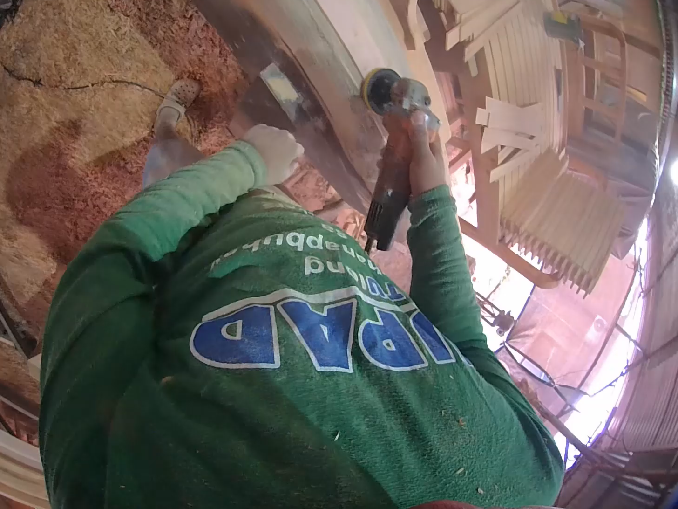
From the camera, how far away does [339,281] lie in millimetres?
230

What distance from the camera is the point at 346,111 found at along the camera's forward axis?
1.498 ft

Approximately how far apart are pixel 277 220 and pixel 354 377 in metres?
0.184

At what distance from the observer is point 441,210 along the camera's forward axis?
0.361 m

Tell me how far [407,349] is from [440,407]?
0.053 meters

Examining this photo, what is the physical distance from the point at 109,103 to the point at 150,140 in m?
0.230

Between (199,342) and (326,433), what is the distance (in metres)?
0.091

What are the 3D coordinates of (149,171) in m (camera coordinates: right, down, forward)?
(-0.426, -0.185, 0.523)

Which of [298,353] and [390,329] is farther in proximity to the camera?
[390,329]

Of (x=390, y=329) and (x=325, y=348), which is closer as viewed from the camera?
(x=325, y=348)

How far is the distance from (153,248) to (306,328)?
174 millimetres

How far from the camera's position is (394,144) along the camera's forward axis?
382 mm

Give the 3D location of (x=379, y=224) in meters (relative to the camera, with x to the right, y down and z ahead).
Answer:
(0.062, -0.046, 0.433)

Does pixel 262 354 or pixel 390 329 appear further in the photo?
pixel 390 329

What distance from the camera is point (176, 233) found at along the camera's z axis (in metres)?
0.262

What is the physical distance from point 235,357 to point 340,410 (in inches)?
2.61

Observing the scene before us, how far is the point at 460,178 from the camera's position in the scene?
3.114 metres

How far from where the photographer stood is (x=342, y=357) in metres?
0.176

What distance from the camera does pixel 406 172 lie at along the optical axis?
15.27 inches

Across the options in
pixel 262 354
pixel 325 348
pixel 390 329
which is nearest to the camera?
pixel 262 354

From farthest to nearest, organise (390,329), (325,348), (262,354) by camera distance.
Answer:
(390,329), (325,348), (262,354)

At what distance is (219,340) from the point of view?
0.155 m

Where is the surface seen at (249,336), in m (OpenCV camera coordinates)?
(-0.053, 0.050, 0.162)
